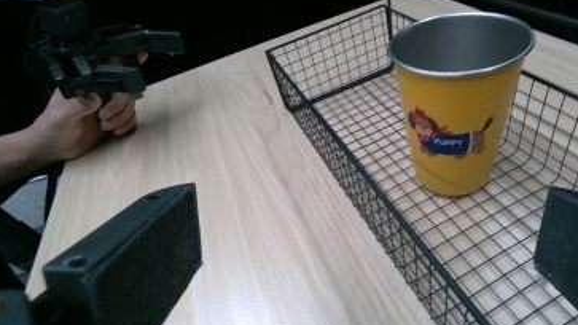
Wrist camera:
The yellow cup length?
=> 12.1 cm
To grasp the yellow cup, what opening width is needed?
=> 7.6 cm
